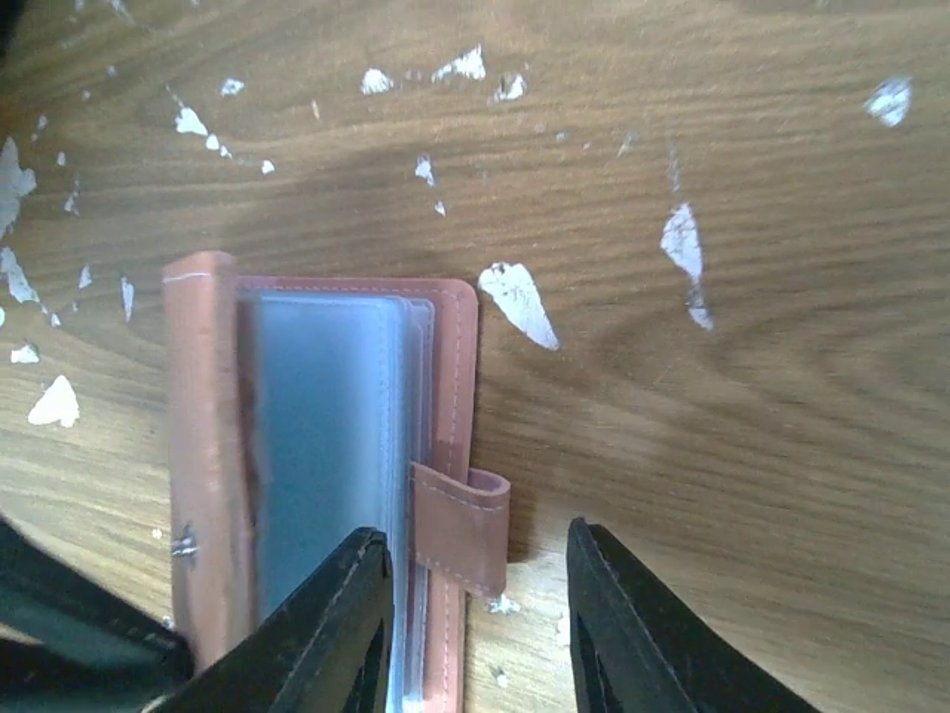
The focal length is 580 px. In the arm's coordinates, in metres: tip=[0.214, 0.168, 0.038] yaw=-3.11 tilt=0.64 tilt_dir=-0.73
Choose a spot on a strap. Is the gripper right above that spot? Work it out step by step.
Strap: at (460, 519)
Going straight down, the gripper lands at: (546, 512)
Offset right in the image ≈ -0.012 m
Offset up in the image ≈ 0.000 m
Image right, in the arm's axes = (cos(yaw), sin(yaw)) = (cos(-3.11), sin(-3.11)) = (-1.000, -0.032)
Image up, in the arm's axes = (-sin(yaw), cos(yaw)) = (0.032, -1.000)
Move = offset right * image right + offset up * image up = -0.012 * (-1.000, -0.032) + 0.000 * (0.032, -1.000) = (0.012, 0.000) m
New position = tip + move = (0.214, 0.168) + (0.012, 0.000) = (0.226, 0.168) m
Distance to move = sqrt(0.012^2 + 0.000^2) = 0.012 m
Lined up (within 0.02 m)? 0.012 < 0.02, so yes
